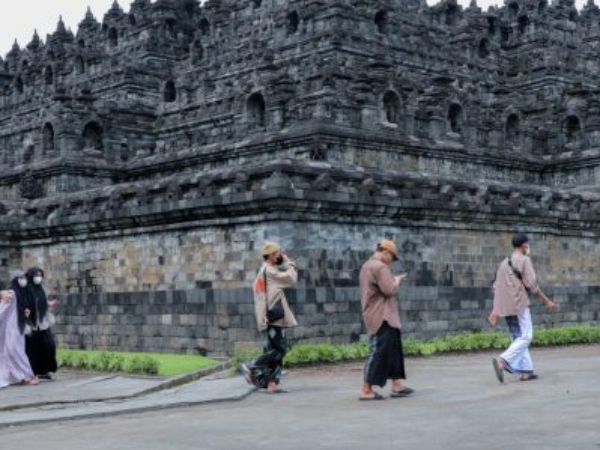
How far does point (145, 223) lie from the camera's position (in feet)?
94.6

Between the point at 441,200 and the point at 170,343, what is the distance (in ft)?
27.2

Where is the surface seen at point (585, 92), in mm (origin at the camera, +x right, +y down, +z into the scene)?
(10786, -5000, 41628)

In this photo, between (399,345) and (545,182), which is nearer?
(399,345)

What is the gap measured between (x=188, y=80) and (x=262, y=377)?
28.7 m

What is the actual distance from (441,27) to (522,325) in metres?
30.2

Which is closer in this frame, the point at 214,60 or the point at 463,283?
the point at 463,283

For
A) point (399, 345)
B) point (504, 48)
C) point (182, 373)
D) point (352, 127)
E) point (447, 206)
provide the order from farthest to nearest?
point (504, 48) > point (352, 127) > point (447, 206) > point (182, 373) > point (399, 345)

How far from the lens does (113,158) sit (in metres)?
41.1

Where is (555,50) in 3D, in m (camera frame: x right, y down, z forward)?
(11.16, -7.62, 48.21)

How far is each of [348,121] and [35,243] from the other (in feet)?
33.1

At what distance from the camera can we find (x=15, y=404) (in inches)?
615

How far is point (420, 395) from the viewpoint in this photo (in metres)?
15.4

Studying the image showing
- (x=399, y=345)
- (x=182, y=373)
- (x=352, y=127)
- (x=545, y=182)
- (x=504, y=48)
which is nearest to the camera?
(x=399, y=345)

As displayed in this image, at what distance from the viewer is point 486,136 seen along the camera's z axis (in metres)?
40.2

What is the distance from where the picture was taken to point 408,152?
1411 inches

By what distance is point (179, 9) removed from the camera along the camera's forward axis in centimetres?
5542

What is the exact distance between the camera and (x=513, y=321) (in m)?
16.5

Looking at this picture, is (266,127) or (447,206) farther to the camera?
(266,127)

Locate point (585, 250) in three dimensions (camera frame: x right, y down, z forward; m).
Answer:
(8.81, 0.79, 33.99)

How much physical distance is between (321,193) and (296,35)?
52.4 feet

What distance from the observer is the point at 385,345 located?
15.0 metres

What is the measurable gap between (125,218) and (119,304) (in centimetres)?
363
